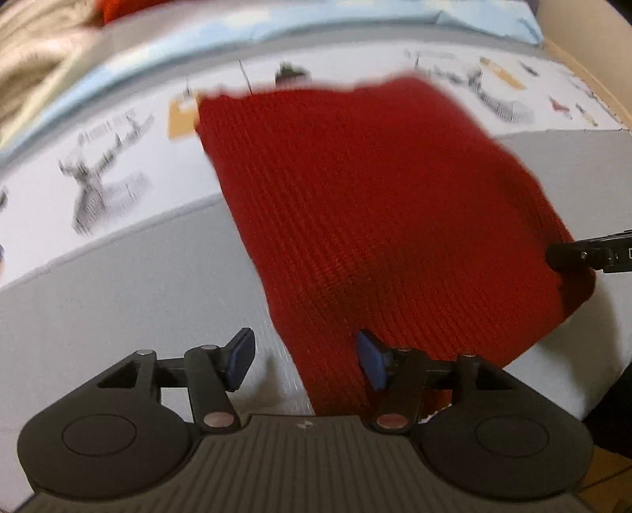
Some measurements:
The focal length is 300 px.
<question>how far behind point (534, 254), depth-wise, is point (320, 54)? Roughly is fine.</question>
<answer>about 26 cm</answer>
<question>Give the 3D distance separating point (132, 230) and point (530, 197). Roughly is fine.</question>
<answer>about 38 cm</answer>
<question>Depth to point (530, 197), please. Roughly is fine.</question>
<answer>about 18 cm</answer>
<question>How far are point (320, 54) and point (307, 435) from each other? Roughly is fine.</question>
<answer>about 56 cm</answer>
